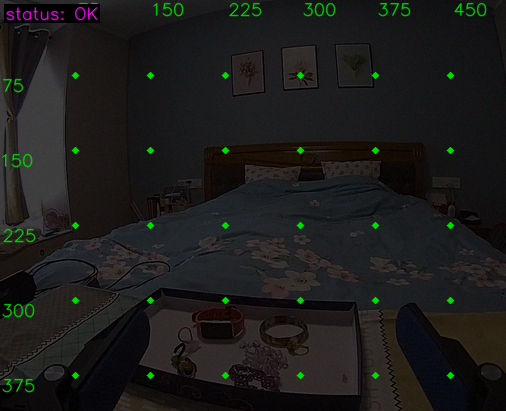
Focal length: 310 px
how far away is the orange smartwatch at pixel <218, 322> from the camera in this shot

roughly 36.0 cm

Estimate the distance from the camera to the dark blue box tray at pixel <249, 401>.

roughly 23.2 cm

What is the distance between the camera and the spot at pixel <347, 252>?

roughly 98.0 cm

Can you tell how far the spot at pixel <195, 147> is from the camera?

roughly 274.0 cm

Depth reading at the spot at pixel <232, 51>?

roughly 250.9 cm

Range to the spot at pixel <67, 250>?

roughly 106.1 cm

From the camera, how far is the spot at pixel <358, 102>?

roughly 224.7 cm

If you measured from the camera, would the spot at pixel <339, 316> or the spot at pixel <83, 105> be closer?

the spot at pixel <339, 316>

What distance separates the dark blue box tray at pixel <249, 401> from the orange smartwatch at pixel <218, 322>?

roughly 13.7 cm

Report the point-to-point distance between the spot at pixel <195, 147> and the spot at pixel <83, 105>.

roughly 115.2 cm

